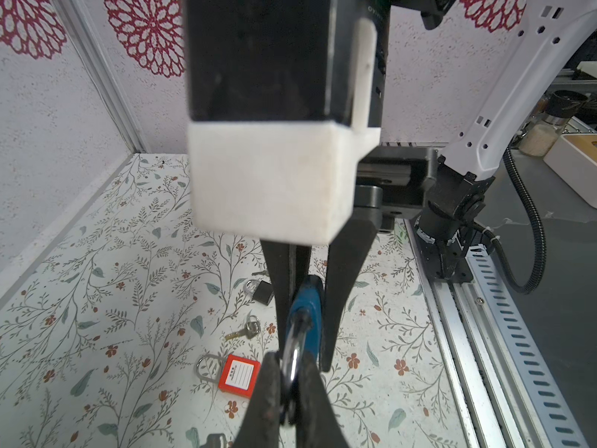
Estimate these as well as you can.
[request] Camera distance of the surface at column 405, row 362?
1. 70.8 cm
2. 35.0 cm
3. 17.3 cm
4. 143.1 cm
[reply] 2.
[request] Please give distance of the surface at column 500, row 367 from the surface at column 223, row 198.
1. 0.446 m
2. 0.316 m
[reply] 1.
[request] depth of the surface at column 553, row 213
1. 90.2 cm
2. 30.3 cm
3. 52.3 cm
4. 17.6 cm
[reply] 3.
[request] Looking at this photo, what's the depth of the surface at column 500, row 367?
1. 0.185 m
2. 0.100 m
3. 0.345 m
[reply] 3.
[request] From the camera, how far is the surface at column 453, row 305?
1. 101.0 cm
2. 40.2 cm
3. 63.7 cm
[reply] 2.
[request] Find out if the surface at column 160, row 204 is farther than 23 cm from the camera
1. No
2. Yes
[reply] 2.
